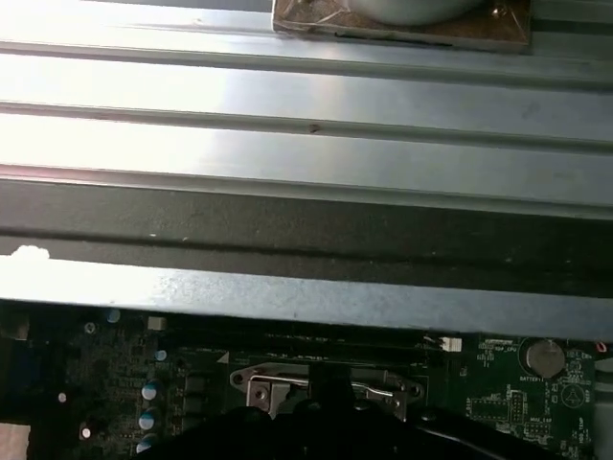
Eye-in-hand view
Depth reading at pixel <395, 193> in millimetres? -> about 229 mm
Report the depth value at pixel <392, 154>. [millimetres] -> about 232 mm
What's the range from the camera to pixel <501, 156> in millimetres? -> about 231 mm
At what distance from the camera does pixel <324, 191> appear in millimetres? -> about 231 mm
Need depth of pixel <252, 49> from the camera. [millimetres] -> about 241 mm
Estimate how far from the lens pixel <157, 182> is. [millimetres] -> about 231 mm
